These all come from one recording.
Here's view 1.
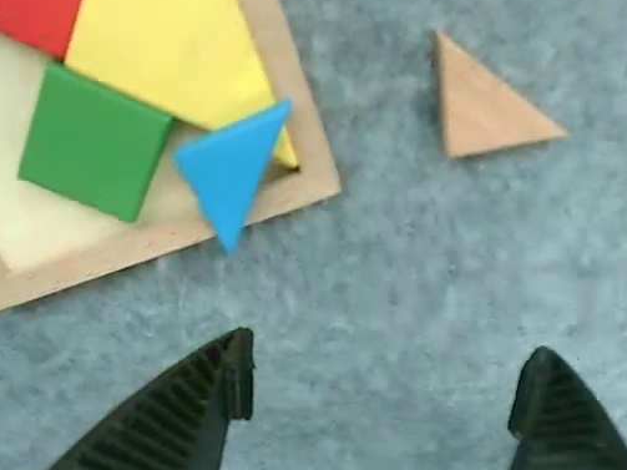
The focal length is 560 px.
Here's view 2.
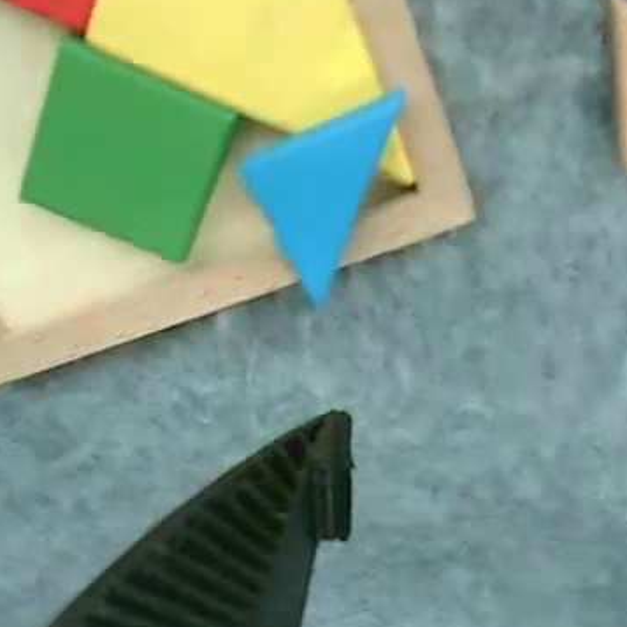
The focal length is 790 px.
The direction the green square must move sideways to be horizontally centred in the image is right.
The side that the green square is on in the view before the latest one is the left.
